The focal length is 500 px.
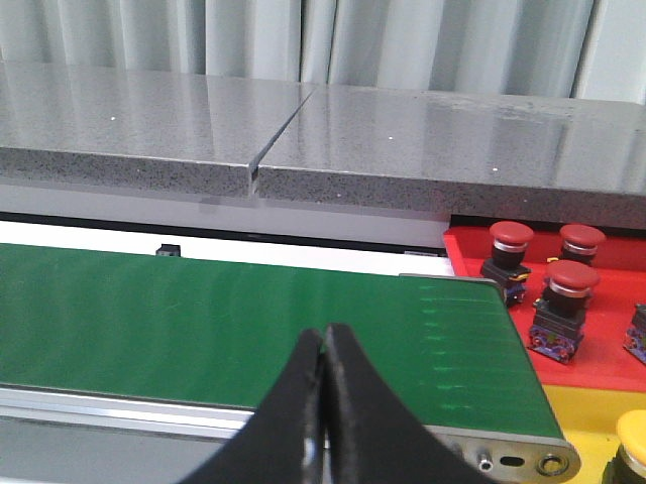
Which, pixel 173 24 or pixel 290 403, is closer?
pixel 290 403

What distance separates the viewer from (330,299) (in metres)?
0.352

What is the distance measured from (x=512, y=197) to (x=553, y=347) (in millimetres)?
175

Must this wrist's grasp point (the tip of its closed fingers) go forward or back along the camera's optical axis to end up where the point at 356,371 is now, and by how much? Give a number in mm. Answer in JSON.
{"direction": "back", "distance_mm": 27}

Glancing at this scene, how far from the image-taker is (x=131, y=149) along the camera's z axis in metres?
0.563

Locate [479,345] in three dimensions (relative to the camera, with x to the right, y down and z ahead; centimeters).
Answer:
(10.1, 7.3, 31.5)

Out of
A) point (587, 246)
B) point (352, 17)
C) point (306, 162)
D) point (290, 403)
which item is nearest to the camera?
point (290, 403)

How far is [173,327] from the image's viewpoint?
316 mm

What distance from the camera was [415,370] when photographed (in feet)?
0.952

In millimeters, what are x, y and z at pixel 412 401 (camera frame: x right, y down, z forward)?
(49, 92, 267)

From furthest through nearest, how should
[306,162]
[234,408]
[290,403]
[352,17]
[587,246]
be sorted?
1. [352,17]
2. [306,162]
3. [587,246]
4. [234,408]
5. [290,403]

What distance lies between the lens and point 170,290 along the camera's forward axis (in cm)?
35.2

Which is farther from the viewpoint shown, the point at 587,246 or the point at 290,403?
the point at 587,246

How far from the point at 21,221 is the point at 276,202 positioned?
0.315 m

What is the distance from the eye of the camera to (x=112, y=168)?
0.550 meters

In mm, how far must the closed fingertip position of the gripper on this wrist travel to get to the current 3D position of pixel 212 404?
165

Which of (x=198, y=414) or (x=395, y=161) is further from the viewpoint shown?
(x=395, y=161)

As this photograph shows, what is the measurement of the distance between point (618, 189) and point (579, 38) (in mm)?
652

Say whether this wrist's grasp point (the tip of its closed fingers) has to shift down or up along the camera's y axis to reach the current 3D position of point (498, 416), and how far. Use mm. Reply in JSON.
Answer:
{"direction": "down", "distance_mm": 65}

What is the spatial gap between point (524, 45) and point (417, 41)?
0.228 meters

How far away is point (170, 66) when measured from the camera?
113.1 centimetres

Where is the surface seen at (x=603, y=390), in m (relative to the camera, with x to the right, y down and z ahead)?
(0.191, 0.108, 0.338)

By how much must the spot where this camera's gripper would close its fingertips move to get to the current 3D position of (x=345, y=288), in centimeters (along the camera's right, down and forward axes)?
(1.6, 1.1, 25.0)

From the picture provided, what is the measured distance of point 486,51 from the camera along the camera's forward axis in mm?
1070

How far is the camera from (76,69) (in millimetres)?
1072

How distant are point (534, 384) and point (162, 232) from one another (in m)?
0.448

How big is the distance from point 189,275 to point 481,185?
1.032 ft
